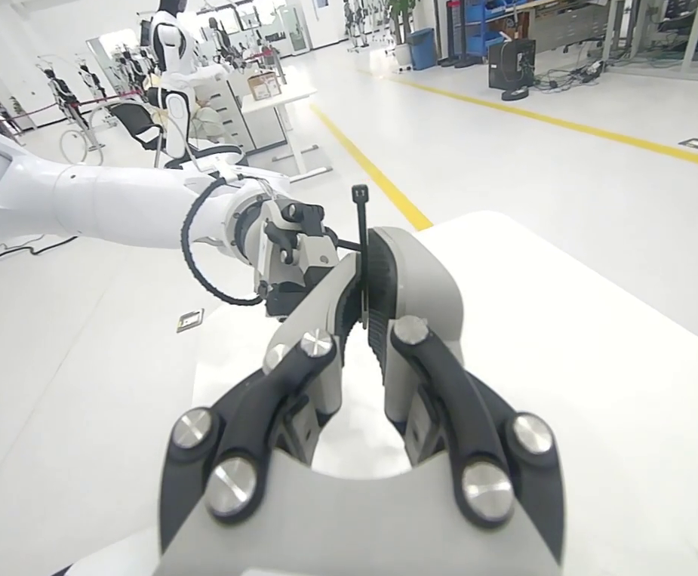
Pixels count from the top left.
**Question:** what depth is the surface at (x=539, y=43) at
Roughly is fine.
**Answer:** 3.2 metres.

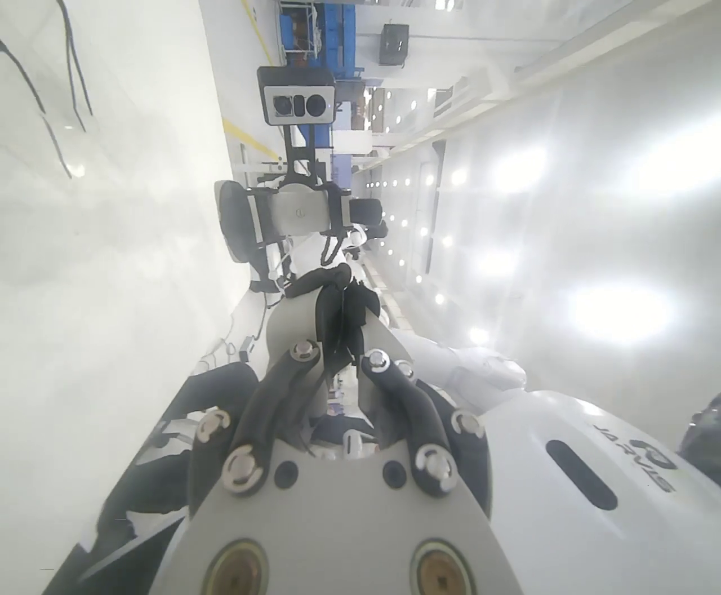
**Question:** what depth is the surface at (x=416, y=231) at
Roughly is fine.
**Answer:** 6.3 metres.

